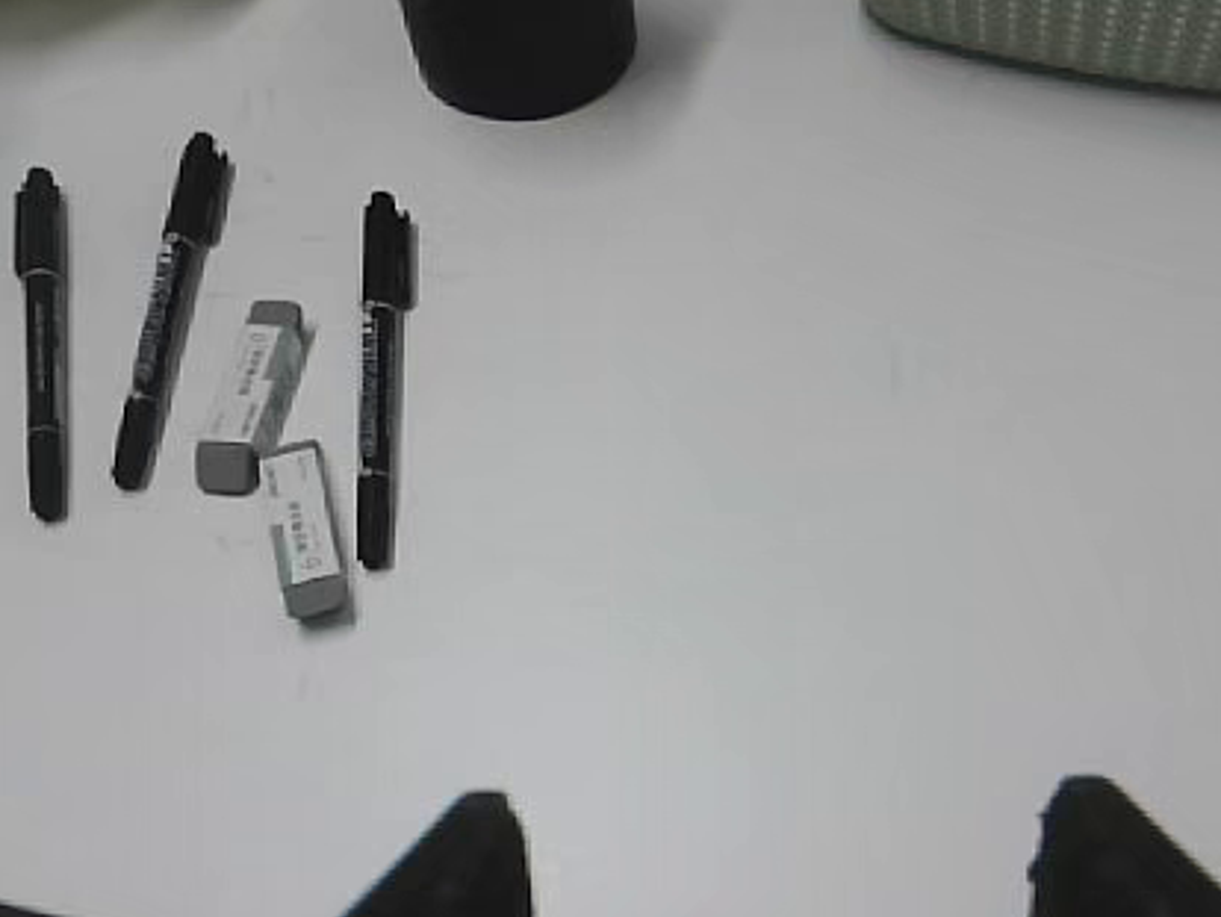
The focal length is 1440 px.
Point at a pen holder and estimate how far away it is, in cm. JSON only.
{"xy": [523, 33], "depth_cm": 45.8}
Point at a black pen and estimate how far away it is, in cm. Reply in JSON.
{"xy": [190, 228], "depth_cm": 44.6}
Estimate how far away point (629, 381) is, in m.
0.42
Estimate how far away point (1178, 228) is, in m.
0.45
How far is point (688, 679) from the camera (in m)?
0.37
